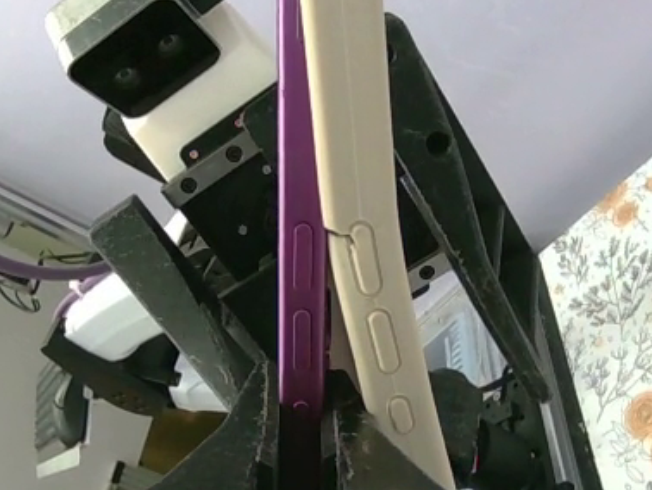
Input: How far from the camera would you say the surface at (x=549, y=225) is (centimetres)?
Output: Roughly 82.1 cm.
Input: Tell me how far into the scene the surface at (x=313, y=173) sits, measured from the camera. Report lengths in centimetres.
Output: Roughly 10.9 cm from the viewpoint.
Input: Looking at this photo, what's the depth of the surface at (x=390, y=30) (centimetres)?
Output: It's about 20.8 cm away.
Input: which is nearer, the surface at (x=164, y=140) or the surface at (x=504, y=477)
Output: The surface at (x=164, y=140), I think.
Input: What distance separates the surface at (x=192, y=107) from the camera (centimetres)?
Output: Roughly 24.3 cm from the viewpoint.
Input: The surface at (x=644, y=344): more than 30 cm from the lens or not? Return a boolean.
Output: True
